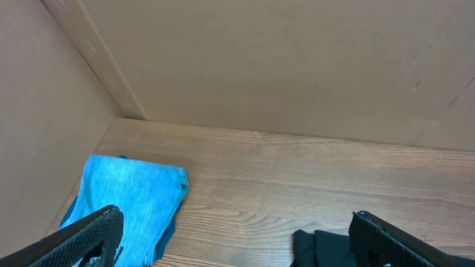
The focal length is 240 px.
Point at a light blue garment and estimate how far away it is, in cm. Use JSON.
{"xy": [142, 186], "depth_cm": 55.5}
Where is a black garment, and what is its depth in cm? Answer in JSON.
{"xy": [322, 251], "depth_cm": 51.8}
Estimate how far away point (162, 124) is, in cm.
78.7
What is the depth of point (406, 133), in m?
0.65
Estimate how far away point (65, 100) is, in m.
0.61
